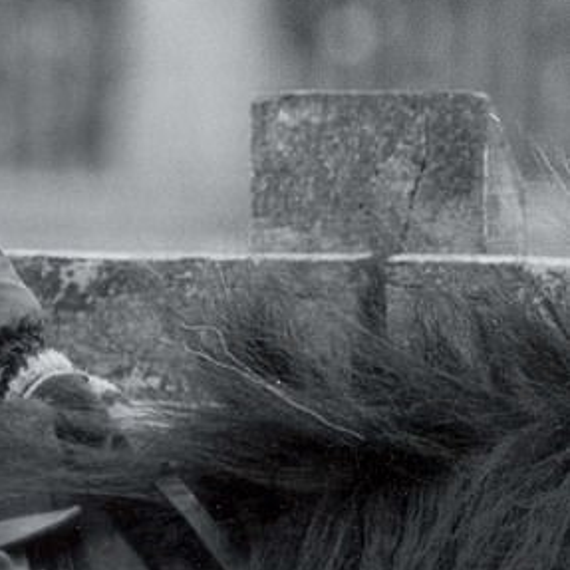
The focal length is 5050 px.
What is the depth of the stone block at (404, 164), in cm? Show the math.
Edges: (249, 176), (519, 176)
Real span ≈ 33.1 cm
Apparent span = 519 - 249 = 270 px
Distance from the camera = focal length × real span / apparent span = 5050 × 33.1 / 270 = 619.1 cm
